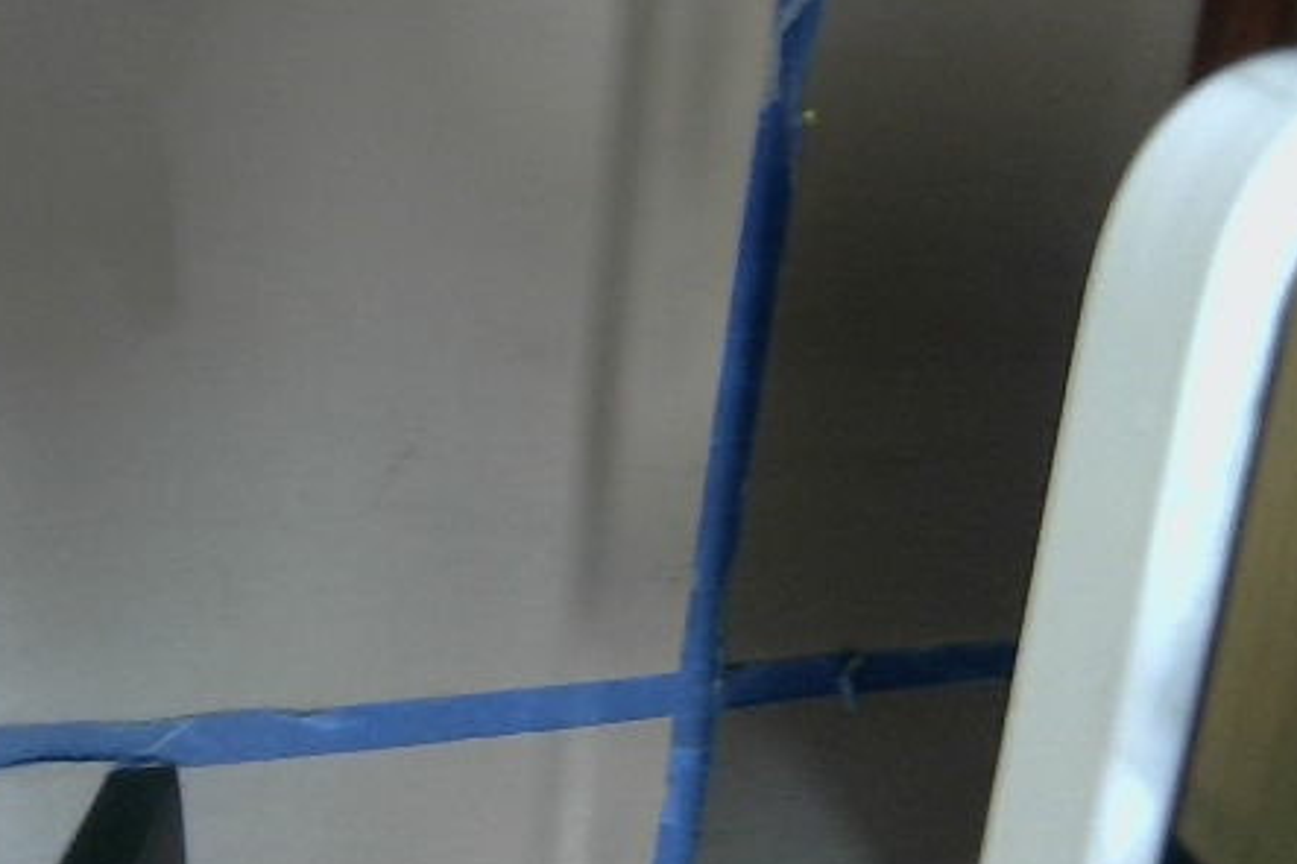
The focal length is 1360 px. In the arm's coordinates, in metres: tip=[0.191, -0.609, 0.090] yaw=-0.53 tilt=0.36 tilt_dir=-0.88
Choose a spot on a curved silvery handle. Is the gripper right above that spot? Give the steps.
Curved silvery handle: at (1178, 475)
Going straight down, the gripper lands at: (370, 496)
Offset right in the picture ≈ 0.054 m
Offset up in the picture ≈ 0.041 m
Picture right, in the arm's axes = (cos(yaw), sin(yaw)) = (cos(-0.53), sin(-0.53)) = (0.863, -0.506)
Picture up, in the arm's axes = (-sin(yaw), cos(yaw)) = (0.506, 0.863)
Move = offset right · picture right + offset up · picture up = 0.054 · (0.863, -0.506) + 0.041 · (0.506, 0.863) = (0.067, 0.008) m
New position = tip + move = (0.191, -0.609) + (0.067, 0.008) = (0.258, -0.601) m
Length of the move = √(0.067² + 0.008²) = 0.067 m
Lined up (within 0.02 m)? 0.067 ≥ 0.02, so no
